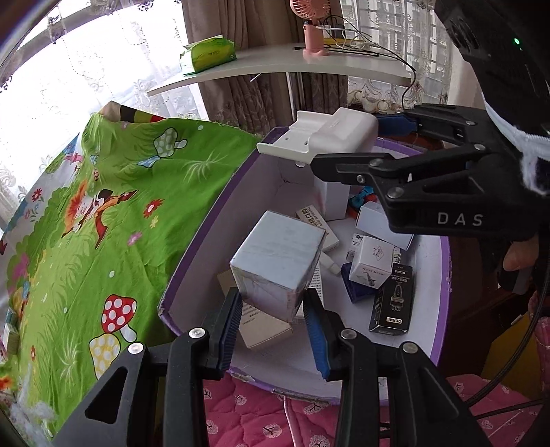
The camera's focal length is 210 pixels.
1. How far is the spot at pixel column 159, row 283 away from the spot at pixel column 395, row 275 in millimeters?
The direct distance between the spot at pixel column 159, row 283 and the spot at pixel column 395, row 275 works out to 267 millimeters.
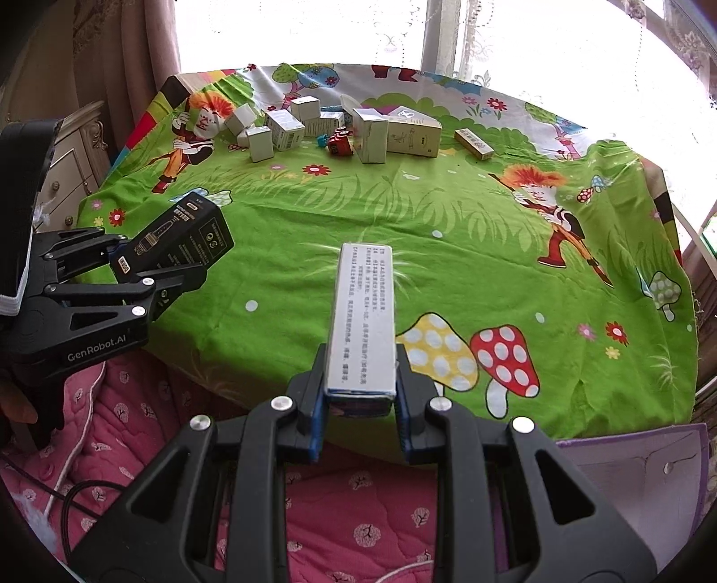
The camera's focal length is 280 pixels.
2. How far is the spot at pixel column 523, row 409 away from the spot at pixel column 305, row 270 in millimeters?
The direct distance between the spot at pixel column 523, row 409 and the spot at pixel column 305, row 270 works out to 192 millimeters.
